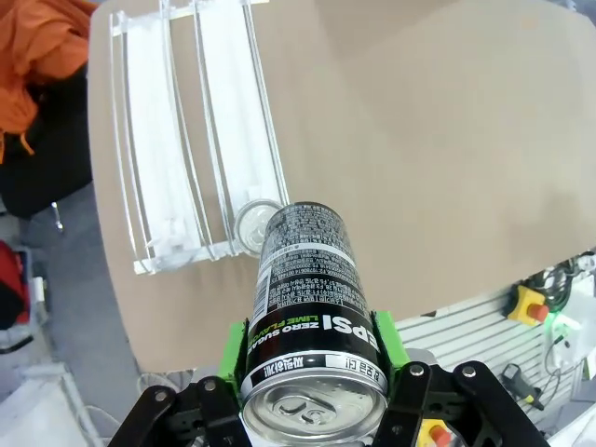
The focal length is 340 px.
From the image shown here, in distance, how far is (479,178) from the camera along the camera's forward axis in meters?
0.498

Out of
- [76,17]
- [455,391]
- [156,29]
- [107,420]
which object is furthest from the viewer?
[107,420]

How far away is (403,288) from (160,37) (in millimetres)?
525

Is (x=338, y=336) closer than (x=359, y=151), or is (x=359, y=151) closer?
(x=338, y=336)

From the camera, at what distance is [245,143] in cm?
43.5

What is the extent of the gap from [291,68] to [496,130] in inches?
14.21

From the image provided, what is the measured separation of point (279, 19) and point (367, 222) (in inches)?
13.17

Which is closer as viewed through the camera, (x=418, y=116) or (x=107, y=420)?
(x=418, y=116)

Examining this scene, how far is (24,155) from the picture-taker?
2.621ft

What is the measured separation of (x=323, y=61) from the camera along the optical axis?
17.57 inches

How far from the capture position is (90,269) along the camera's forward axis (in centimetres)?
128.1

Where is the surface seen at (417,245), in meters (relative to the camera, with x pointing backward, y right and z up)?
(-0.489, 0.171, -0.007)

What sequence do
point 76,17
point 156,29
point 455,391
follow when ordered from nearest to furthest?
1. point 455,391
2. point 156,29
3. point 76,17

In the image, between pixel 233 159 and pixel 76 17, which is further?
pixel 76 17

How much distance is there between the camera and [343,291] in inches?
5.28

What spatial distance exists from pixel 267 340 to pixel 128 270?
38.9cm

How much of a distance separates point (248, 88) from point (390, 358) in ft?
1.379

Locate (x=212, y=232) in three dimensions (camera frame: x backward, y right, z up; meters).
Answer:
(-0.438, -0.122, 0.011)

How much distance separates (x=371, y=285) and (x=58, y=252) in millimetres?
1443

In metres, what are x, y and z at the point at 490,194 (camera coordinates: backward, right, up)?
(-0.504, 0.312, 0.078)

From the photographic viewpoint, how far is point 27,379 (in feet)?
4.045

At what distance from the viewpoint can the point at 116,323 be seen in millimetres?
1310

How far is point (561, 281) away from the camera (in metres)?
0.699
